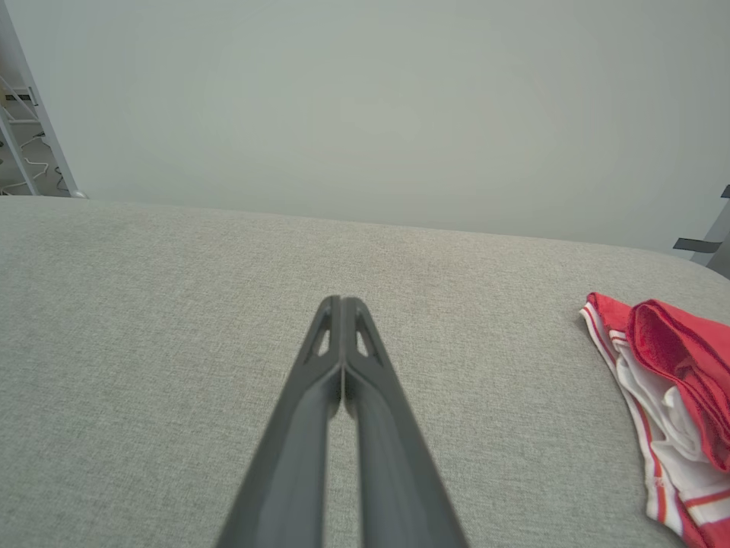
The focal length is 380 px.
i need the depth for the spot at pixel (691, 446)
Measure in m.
About 0.222 m.

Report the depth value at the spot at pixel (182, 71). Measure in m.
It's roughly 0.576 m from the lens.

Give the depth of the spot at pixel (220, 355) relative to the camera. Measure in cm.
26.2 cm from the camera.

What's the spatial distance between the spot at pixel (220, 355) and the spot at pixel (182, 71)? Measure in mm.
Approximately 536 mm.

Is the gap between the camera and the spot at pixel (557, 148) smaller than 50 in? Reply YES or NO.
YES

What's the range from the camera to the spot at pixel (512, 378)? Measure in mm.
Close to 268 mm.

